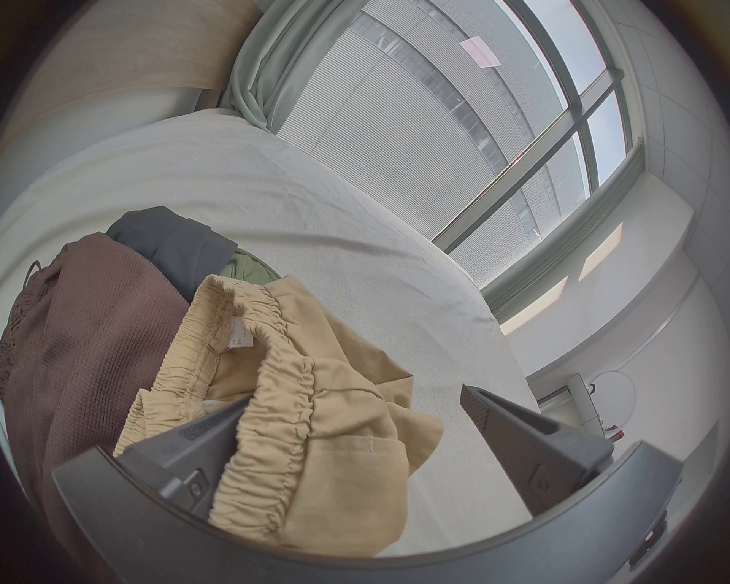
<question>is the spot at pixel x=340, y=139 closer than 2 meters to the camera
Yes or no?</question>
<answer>yes</answer>
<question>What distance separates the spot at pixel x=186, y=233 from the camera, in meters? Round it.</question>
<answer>0.15</answer>
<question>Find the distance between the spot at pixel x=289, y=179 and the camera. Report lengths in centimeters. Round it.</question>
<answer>49</answer>
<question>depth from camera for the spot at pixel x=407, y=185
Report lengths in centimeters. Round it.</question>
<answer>113</answer>
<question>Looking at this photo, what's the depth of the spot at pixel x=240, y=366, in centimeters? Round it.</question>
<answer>14</answer>
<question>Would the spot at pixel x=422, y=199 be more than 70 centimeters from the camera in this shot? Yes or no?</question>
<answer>yes</answer>
